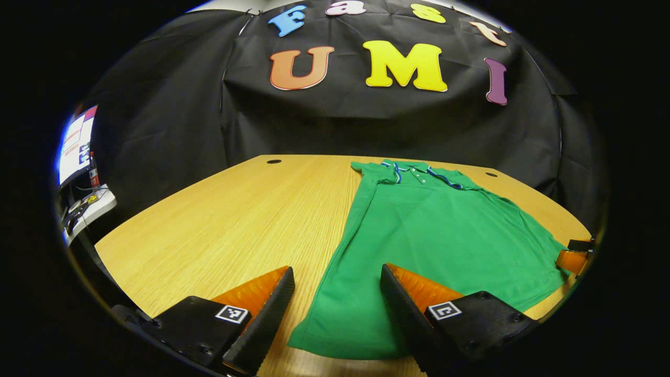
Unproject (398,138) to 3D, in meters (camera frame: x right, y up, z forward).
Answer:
(0.242, 0.223, 0.572)

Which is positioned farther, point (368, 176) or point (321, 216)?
point (368, 176)

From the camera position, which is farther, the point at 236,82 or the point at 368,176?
the point at 236,82

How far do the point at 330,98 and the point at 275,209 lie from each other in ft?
1.704

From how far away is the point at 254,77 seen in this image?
1.662 ft

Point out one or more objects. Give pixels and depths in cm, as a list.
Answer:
- wooden bench (220, 230): 18.5 cm
- green polo shirt (434, 235): 18.1 cm

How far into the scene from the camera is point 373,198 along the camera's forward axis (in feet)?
0.901

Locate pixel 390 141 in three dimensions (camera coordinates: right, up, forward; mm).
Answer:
(213, 212, 583)

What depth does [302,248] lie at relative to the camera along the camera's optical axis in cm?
17.3

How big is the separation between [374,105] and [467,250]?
58.0cm

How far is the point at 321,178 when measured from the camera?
36.9 cm

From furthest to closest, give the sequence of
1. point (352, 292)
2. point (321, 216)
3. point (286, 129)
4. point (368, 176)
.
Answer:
point (286, 129), point (368, 176), point (321, 216), point (352, 292)

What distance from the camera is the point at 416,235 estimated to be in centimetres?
18.5

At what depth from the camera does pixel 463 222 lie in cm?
19.7

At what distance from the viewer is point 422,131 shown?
1.774 ft

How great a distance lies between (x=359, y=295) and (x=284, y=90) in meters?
0.730

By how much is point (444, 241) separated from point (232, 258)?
0.823ft

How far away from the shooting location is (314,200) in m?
0.275
